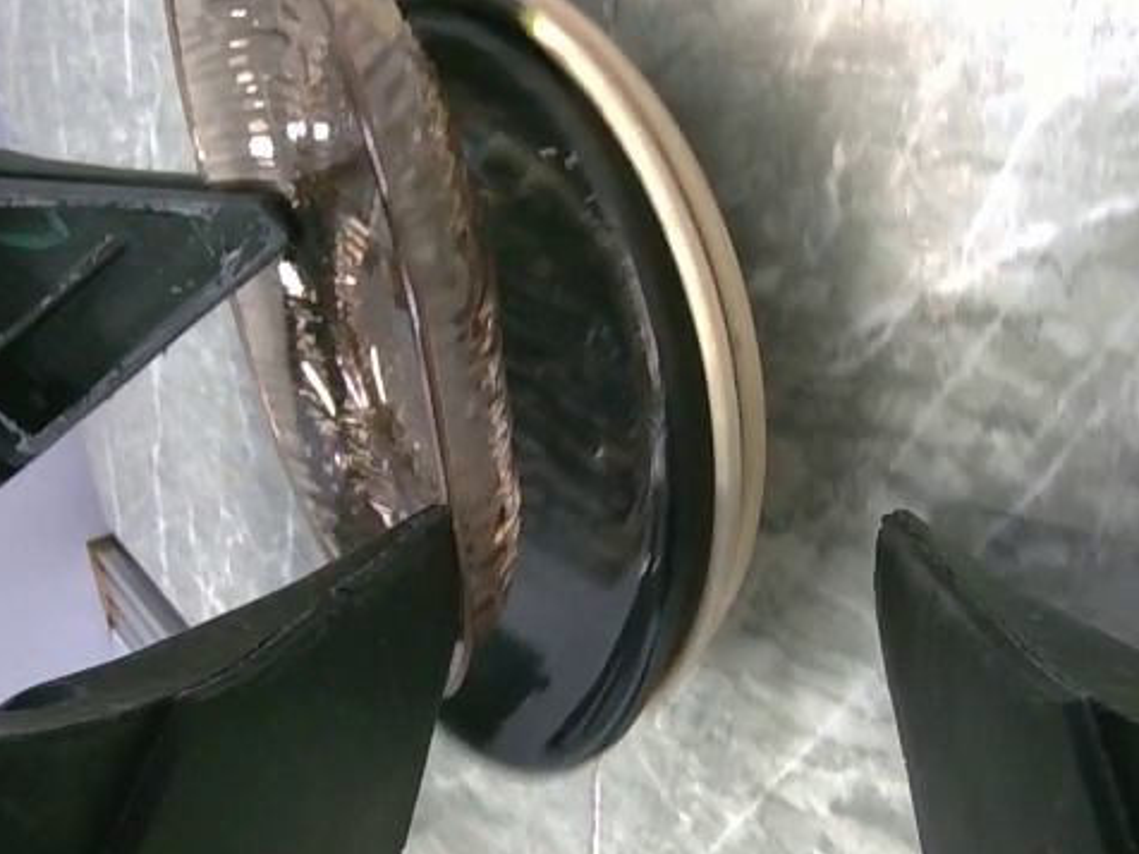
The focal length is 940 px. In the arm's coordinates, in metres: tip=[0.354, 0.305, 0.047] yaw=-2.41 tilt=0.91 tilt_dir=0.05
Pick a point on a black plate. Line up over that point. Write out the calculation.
Black plate: at (601, 348)
Going straight down, the gripper lands at: (664, 530)
Offset right in the picture ≈ -0.009 m
Offset up in the picture ≈ 0.029 m
Picture right, in the arm's axes = (cos(yaw), sin(yaw)) = (cos(-2.41), sin(-2.41)) = (-0.744, -0.668)
Picture up, in the arm's axes = (-sin(yaw), cos(yaw)) = (0.668, -0.744)
Move = offset right × picture right + offset up × picture up = -0.009 × (-0.744, -0.668) + 0.029 × (0.668, -0.744) = (0.026, -0.016) m
Goal = tip + move = (0.354, 0.305) + (0.026, -0.016) = (0.380, 0.289) m
Distance to move = √(0.026² + (-0.016)²) = 0.031 m
Lined up before the move (within 0.02 m)? 0.031 ≥ 0.02, so no
